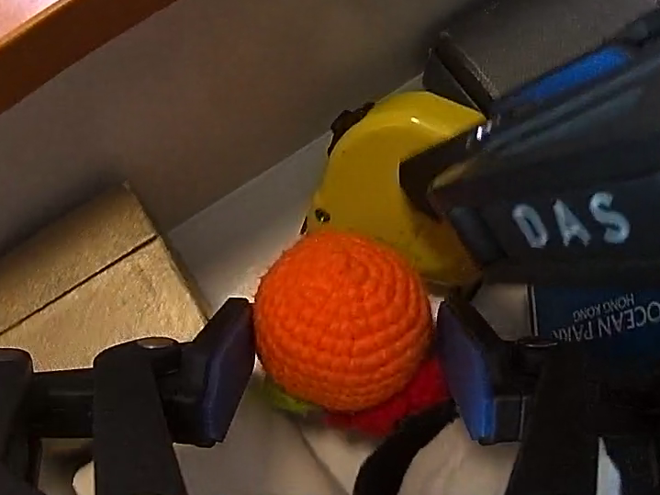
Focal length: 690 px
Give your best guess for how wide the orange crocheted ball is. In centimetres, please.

3.7 cm

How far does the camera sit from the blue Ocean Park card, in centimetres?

14.8 cm

